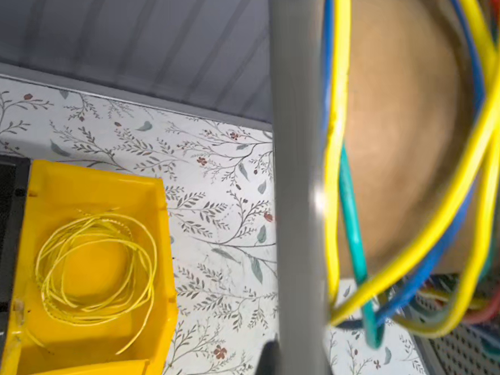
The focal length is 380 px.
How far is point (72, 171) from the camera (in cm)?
35.5
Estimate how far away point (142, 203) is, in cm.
40.1
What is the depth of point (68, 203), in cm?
37.3
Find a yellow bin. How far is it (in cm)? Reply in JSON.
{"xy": [93, 180], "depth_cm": 36.9}
